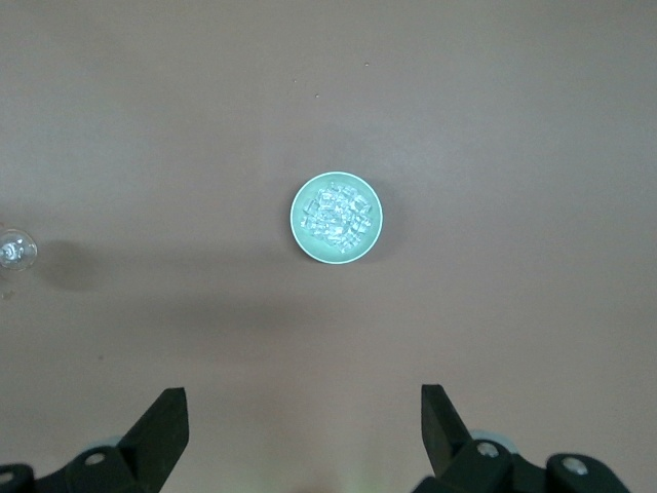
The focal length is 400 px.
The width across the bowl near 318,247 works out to 138 mm.
